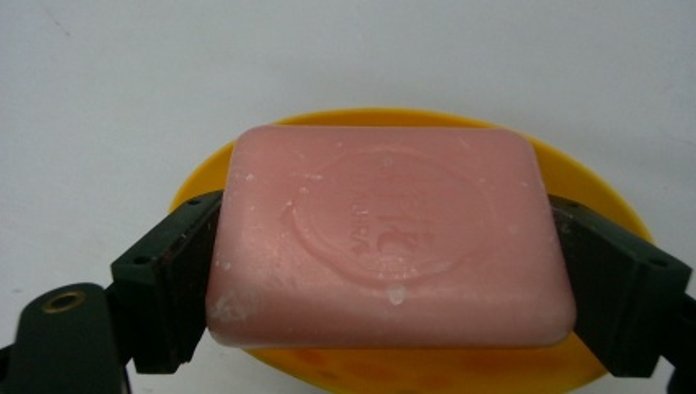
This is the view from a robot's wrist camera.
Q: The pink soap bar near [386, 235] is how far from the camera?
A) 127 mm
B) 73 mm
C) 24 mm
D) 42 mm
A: B
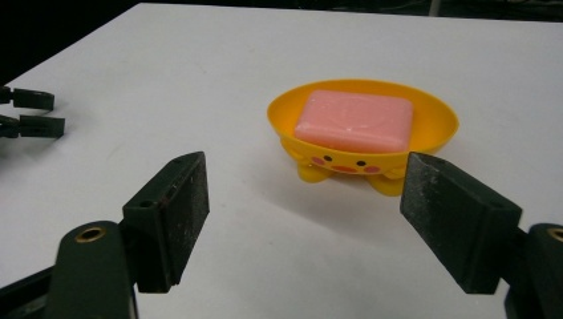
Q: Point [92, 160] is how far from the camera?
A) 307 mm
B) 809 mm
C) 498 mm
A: A
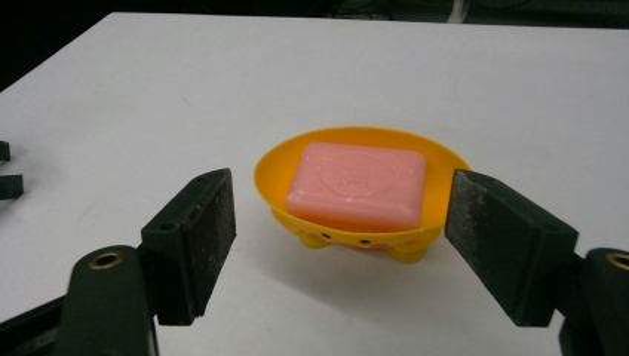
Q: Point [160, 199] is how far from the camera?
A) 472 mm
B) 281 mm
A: B
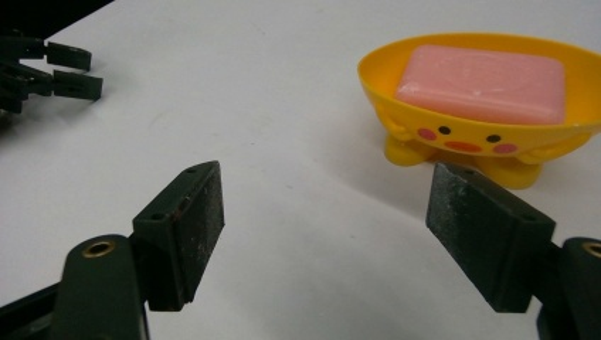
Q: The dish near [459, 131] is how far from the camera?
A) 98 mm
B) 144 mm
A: B
